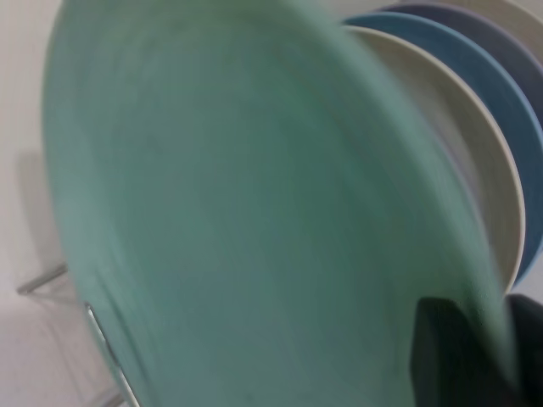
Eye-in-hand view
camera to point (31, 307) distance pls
Seen from the camera, point (31, 307) lies at a depth of 0.30 m.
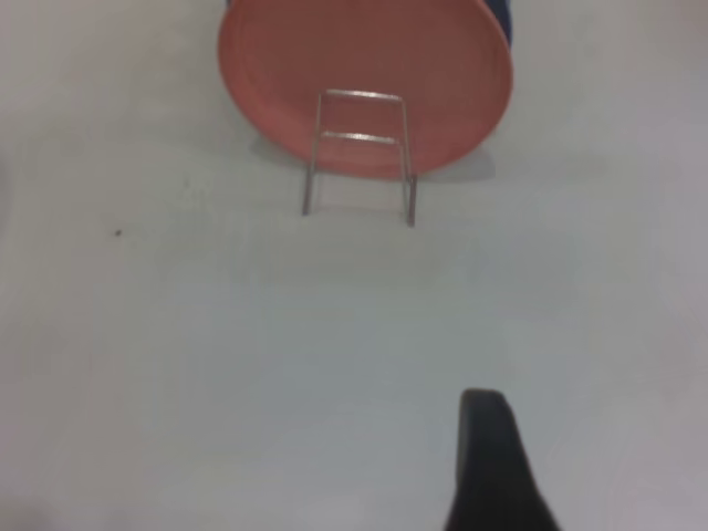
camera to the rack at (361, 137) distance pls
Seen from the camera, the rack at (361, 137) lies at a depth of 0.53 m.
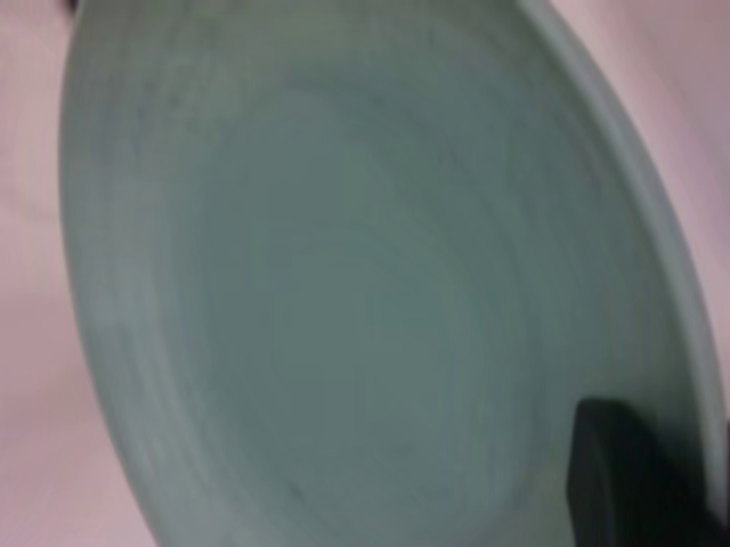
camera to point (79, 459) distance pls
Seen from the camera, point (79, 459) lies at a depth of 0.35 m.
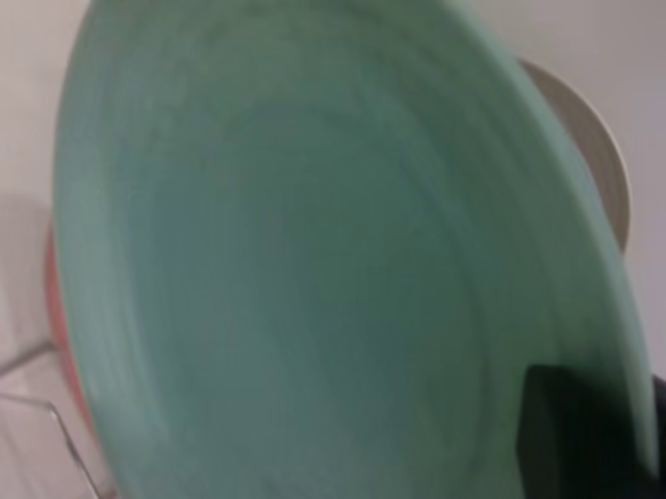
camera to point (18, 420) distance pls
Seen from the camera, point (18, 420) lies at a depth of 0.31 m.
